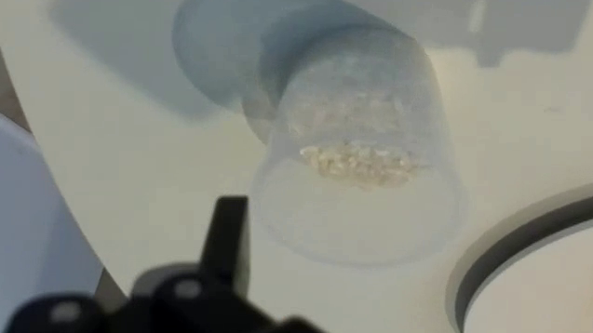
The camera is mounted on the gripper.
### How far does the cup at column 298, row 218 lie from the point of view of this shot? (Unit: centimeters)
approximately 23.5 cm

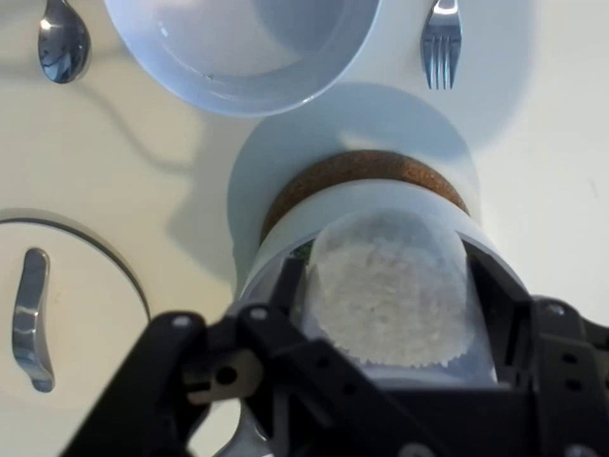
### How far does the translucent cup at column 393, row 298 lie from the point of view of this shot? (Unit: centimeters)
approximately 13.8 cm

